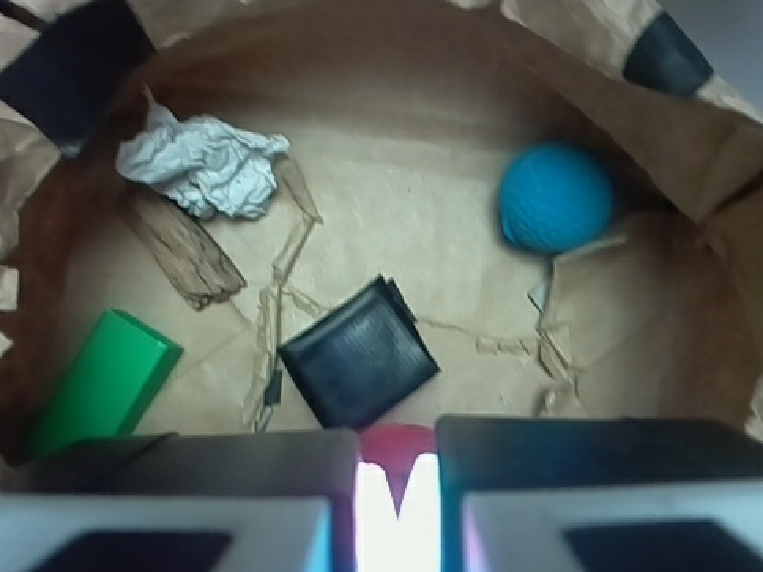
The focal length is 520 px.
[request] If the photo were rotated 180 degrees, would the whitish-grey paper wad be to the right or left of the teal-blue ball?
[reply] right
[request] If you faced the camera, which of your ears, left or right, would be nearer to the teal-blue ball?
[reply] left
[request] A scan reads the image's pixels row by row starting from the bottom. Which does it reach first, the black square wallet or the whitish-grey paper wad?
[reply] the black square wallet
[request] Cutting away the image from the top down, is the whitish-grey paper wad gone before the black square wallet?
[reply] yes
[request] To nest the whitish-grey paper wad onto the black square wallet, which horizontal direction must the whitish-grey paper wad move as the camera sees it: left or right?
[reply] right
[request] In the image, which direction should the green block at (103, 380) be nudged to increase its distance from the black square wallet, right or left?
[reply] left
